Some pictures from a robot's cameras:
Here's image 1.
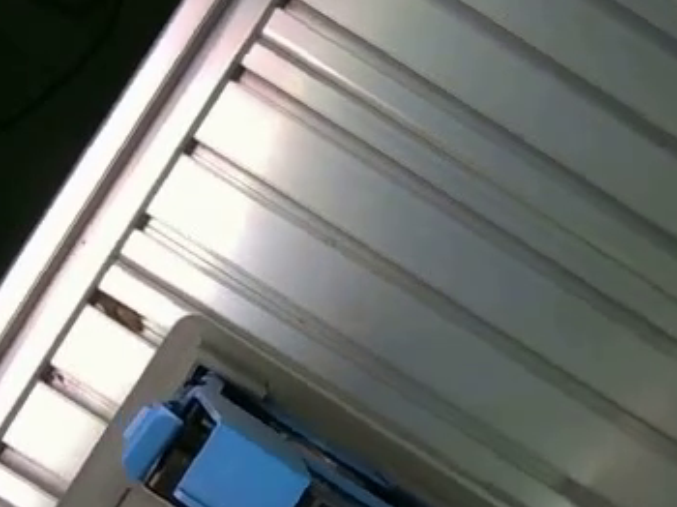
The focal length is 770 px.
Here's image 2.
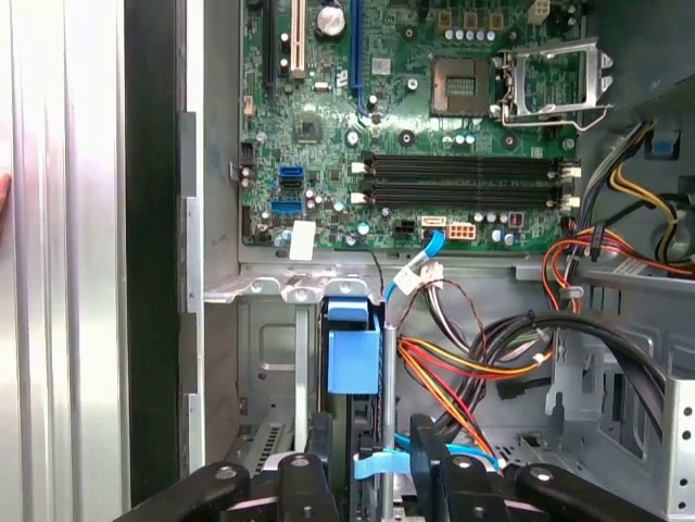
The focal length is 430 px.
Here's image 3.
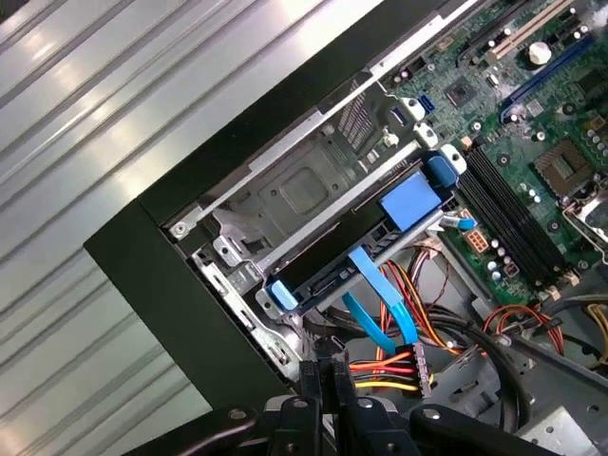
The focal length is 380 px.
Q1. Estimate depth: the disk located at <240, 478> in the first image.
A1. 7.0 inches

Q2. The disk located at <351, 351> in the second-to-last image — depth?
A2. 7.0 inches

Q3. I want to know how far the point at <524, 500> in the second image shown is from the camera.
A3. 4.1 inches

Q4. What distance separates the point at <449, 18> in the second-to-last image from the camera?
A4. 12.0 inches

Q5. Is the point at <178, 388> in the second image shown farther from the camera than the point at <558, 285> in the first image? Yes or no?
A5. no

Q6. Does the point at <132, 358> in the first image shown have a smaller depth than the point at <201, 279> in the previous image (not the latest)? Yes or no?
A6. no

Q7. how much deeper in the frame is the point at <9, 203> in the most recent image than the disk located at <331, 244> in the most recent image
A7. 6.2 inches

